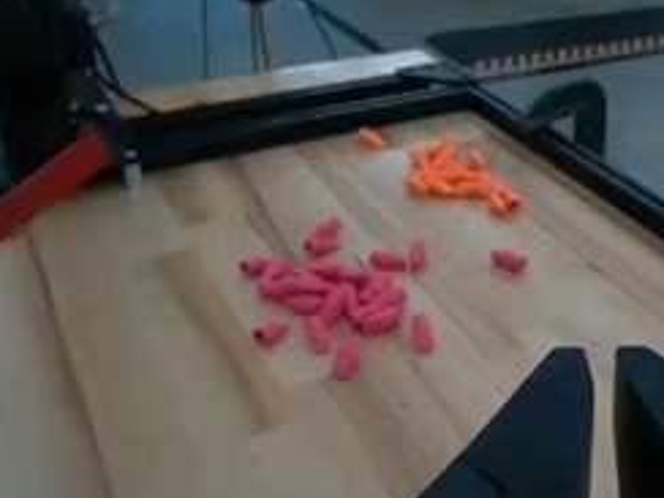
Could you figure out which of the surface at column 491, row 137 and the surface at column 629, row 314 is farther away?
surface at column 491, row 137
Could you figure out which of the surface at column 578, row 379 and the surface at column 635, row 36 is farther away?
surface at column 635, row 36
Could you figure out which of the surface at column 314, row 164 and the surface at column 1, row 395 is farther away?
surface at column 314, row 164
